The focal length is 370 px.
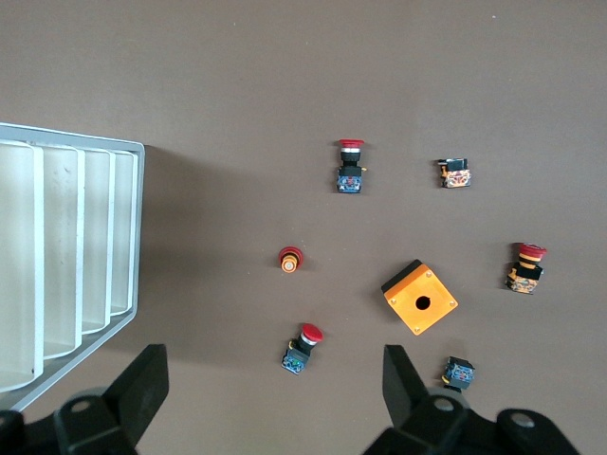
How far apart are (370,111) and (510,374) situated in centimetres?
49.7

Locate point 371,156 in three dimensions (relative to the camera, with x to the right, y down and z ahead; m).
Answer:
(0.099, -0.114, 0.561)

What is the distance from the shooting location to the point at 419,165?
0.561 metres

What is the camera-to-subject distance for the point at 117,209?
0.521 meters

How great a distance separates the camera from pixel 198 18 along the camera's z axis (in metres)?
0.531

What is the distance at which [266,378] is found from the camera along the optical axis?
0.630 metres

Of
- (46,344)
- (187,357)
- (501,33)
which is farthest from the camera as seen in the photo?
(187,357)

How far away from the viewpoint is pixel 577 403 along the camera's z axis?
625mm

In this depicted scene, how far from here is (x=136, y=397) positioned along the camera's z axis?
122mm

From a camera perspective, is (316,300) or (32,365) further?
(316,300)

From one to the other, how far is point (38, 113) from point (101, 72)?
0.395ft

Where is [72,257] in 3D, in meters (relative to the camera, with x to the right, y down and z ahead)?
(-0.280, 0.031, 0.438)

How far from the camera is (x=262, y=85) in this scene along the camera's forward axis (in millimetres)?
546

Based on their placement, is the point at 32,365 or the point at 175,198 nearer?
the point at 32,365

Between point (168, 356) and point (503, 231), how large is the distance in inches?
23.24

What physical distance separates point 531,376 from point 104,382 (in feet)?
2.418

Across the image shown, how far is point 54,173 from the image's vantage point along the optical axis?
399 millimetres

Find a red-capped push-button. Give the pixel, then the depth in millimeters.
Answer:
(302, 348), 594 millimeters
